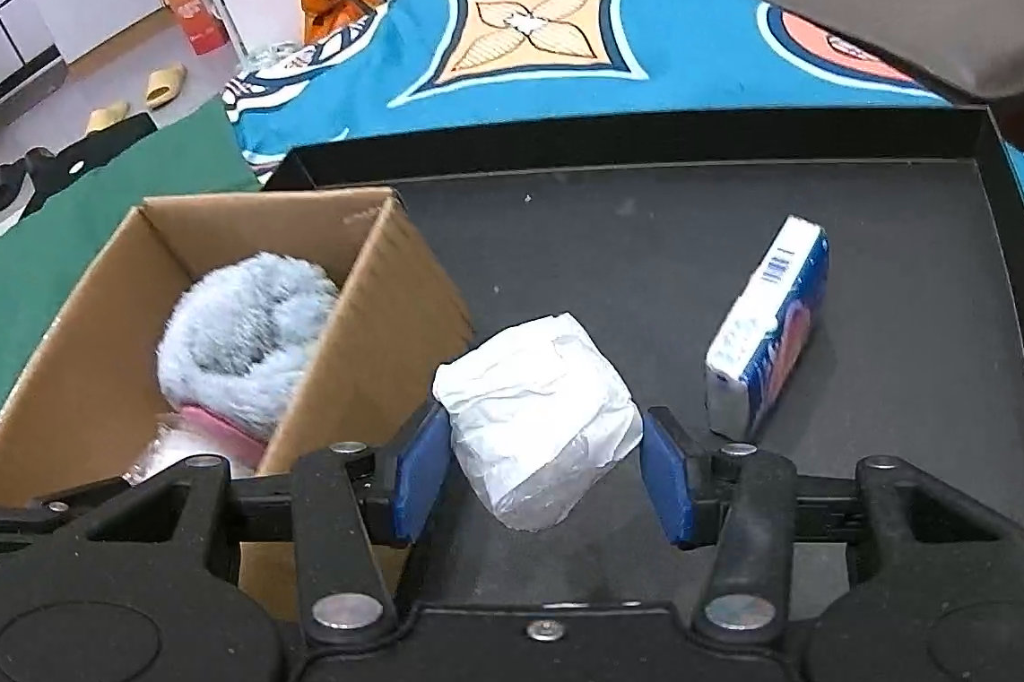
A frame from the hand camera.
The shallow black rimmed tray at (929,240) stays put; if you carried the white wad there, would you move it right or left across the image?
Right.
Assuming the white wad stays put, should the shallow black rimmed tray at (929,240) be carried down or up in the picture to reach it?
Down.
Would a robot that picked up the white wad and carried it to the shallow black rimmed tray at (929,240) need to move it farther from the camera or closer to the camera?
Farther.
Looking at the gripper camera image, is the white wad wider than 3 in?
No.
